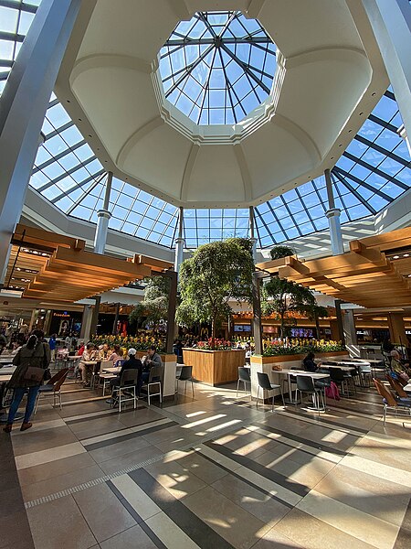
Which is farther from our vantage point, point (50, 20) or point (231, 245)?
point (231, 245)

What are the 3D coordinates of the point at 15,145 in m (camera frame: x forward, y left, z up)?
(3.16, 2.49, 1.69)

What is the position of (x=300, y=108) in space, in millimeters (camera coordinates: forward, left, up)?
(11656, -4577, 8027)

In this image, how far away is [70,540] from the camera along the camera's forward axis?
6.24 feet

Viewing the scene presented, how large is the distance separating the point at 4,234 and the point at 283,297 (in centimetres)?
996

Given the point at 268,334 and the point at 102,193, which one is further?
the point at 268,334

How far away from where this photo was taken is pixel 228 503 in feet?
7.81

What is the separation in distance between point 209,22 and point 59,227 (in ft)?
44.5

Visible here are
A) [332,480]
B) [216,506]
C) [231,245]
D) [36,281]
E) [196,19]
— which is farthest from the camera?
[196,19]

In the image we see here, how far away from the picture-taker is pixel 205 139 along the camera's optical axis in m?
14.9

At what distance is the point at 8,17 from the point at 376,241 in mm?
11781

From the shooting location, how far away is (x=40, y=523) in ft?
6.74

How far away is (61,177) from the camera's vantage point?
534 inches

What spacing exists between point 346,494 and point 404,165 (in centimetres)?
1331

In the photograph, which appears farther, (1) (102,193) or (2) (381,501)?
(1) (102,193)

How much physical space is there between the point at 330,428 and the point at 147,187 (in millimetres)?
15554

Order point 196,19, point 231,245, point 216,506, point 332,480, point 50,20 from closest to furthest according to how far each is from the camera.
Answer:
point 216,506 → point 332,480 → point 50,20 → point 231,245 → point 196,19

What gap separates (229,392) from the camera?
7043mm

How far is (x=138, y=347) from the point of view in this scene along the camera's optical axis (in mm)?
8977

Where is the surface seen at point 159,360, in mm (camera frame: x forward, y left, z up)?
(5898, 1130, -2115)

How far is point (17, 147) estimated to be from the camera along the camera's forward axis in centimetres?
319

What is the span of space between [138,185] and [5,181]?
1363 cm

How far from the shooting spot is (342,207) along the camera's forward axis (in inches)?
625
